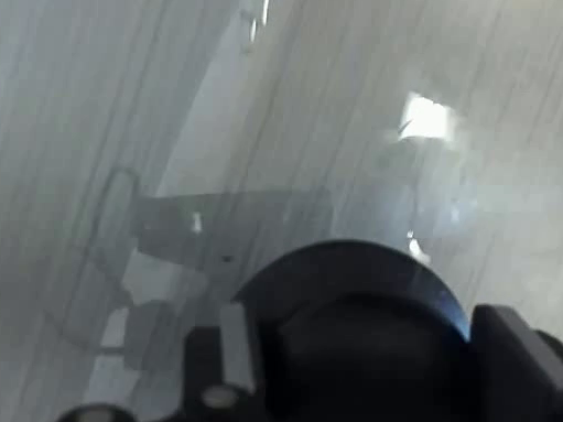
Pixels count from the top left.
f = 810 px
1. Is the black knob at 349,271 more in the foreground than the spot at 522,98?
Yes.
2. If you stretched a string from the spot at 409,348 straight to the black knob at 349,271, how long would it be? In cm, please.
Approx. 2 cm.
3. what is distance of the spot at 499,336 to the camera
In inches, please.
Approx. 6 in.
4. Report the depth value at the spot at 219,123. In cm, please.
Approx. 20 cm.
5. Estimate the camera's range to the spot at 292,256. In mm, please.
Approx. 177 mm.
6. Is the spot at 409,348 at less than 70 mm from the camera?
No.
